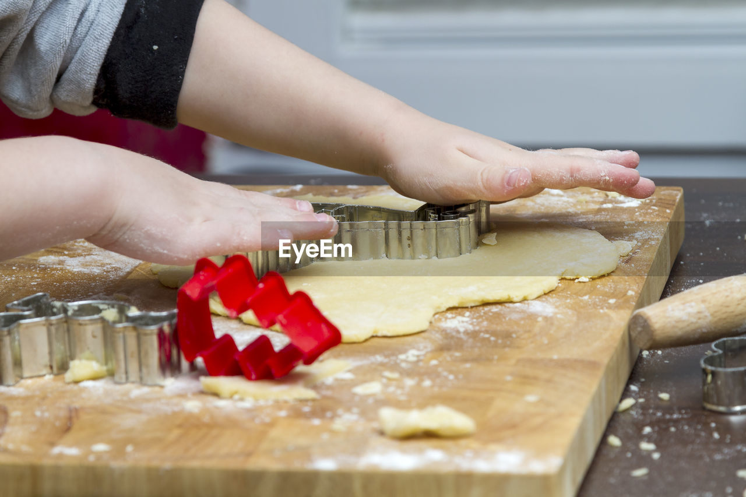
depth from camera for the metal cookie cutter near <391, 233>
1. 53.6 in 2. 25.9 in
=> 2
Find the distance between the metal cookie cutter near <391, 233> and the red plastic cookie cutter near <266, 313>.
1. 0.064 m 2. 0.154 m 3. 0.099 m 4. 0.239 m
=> 2
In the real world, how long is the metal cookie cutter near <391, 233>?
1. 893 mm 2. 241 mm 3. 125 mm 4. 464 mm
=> 3
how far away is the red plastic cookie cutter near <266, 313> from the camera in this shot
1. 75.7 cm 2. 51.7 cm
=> 2
